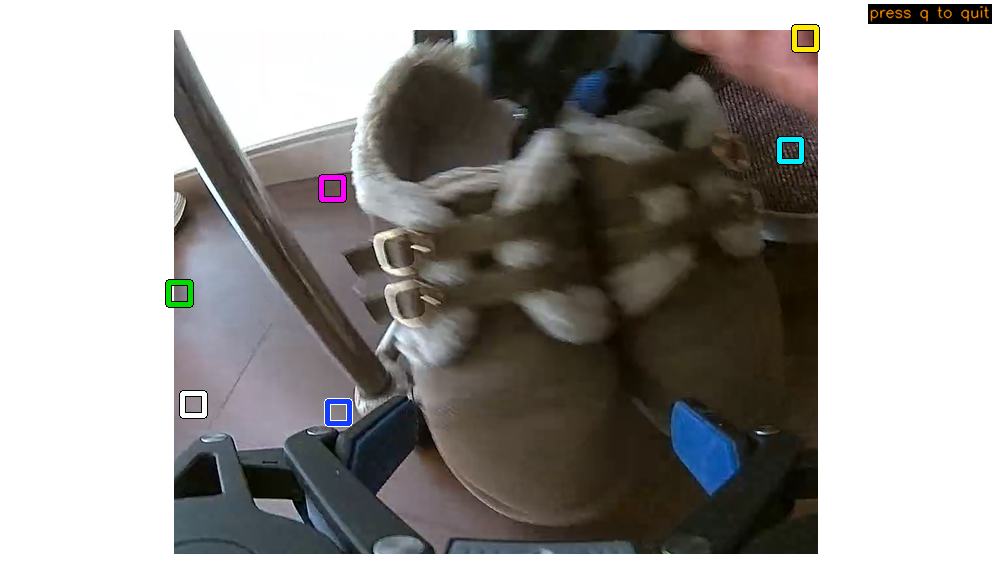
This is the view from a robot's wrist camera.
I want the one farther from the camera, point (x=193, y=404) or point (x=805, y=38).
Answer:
Point (x=193, y=404) sits farther back.
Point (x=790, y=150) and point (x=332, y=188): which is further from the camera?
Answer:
Point (x=332, y=188) is further away.
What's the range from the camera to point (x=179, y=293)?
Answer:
Roughly 23.3 in from the viewpoint.
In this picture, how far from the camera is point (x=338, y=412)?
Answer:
14.1 in from the camera.
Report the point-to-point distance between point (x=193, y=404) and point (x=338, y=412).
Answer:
Estimated: 7.8 in.
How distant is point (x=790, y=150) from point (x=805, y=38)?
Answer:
Straight line: 5.8 in.
